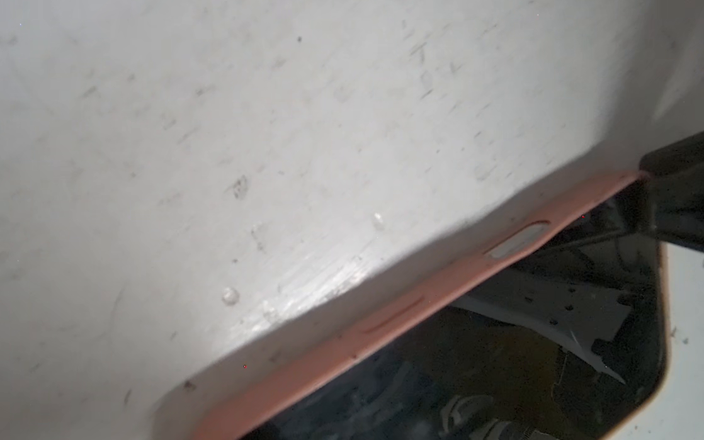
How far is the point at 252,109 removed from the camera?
75mm

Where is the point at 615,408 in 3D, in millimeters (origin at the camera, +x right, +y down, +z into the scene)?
(74, 52, 141)

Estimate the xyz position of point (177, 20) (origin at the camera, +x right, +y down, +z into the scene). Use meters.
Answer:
(-0.028, -0.030, 0.067)

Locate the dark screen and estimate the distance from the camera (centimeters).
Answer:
[466, 422], 11.2 centimeters

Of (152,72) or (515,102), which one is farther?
(515,102)

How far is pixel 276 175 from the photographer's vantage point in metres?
0.080

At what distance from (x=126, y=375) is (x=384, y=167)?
0.064 metres

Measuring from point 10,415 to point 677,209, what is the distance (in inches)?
6.13

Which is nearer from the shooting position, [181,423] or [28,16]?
[28,16]

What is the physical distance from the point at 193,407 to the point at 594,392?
0.113 m

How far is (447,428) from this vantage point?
0.109 m

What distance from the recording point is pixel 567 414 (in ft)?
0.429

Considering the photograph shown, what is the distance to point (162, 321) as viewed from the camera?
72mm

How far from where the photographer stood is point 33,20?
5.6 centimetres

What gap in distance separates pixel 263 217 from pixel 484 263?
54 mm

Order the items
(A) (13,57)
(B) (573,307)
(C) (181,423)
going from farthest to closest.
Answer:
1. (B) (573,307)
2. (C) (181,423)
3. (A) (13,57)

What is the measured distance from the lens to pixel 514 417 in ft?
0.395

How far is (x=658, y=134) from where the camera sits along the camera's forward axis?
14.3 cm

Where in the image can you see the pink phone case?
[301, 368]
